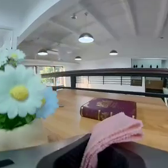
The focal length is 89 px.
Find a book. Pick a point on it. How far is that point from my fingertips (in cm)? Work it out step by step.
Where the fingertips would meet: pixel (90, 133), depth: about 10.7 cm
Book: pixel (108, 108), depth: about 34.6 cm
Ahead = object depth - fingertip depth = 34.6 - 10.7 = 23.9 cm
Right of the fingertips: about 5.5 cm
Down from the fingertips: about 1.3 cm
Total distance = sqrt(ahead^2 + right^2 + down^2) = sqrt(23.9^2 + 5.5^2 + 1.3^2) = 24.6 cm
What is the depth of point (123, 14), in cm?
298.9
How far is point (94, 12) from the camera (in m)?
2.81
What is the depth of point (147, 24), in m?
3.34
